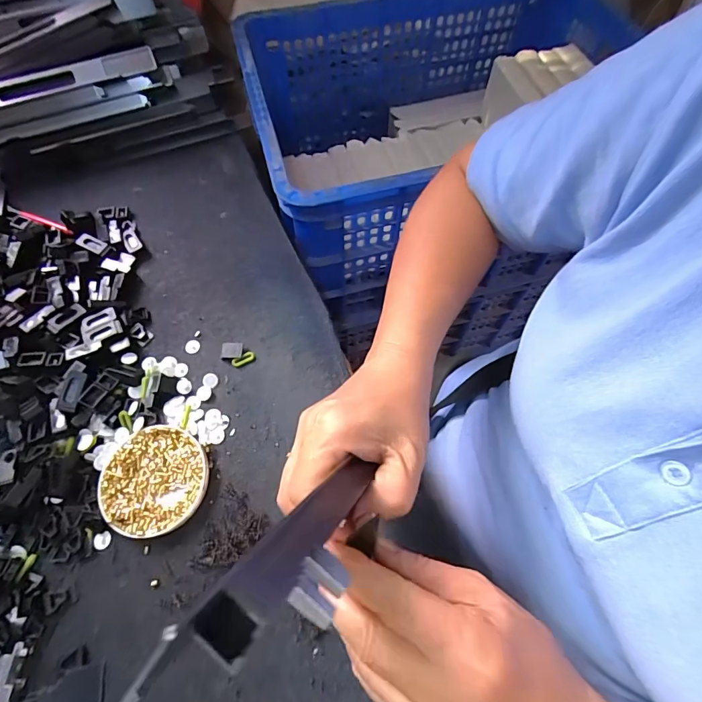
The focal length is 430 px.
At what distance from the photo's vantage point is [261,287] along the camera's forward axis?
1.281ft

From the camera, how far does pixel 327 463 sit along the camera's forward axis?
21.3 centimetres

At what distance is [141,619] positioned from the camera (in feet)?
0.952

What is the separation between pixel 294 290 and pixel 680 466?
29.9 cm

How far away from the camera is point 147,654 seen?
28.3 cm

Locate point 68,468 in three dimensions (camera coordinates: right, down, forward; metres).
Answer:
(-0.207, 0.085, 0.315)

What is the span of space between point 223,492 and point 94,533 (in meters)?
0.093

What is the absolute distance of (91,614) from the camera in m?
0.292

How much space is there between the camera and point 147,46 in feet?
1.425

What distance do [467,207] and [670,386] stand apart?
0.182 metres

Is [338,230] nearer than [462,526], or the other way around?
[462,526]

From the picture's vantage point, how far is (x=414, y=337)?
26.7cm

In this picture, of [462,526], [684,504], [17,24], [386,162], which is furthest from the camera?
[386,162]

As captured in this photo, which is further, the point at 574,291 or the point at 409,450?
the point at 574,291

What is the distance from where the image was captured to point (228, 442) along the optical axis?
13.25 inches

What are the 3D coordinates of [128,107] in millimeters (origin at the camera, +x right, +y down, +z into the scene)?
(-236, -260, 437)

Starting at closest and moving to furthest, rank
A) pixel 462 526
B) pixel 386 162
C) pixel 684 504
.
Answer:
pixel 684 504 < pixel 462 526 < pixel 386 162

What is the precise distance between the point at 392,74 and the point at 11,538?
73.5 centimetres

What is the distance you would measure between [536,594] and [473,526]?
0.187 ft

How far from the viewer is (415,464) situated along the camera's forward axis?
22.1cm

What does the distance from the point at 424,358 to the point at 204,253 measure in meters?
0.264

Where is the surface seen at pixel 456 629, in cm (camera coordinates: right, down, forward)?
(4.1, 10.8, 17.4)

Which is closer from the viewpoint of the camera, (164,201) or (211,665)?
(211,665)
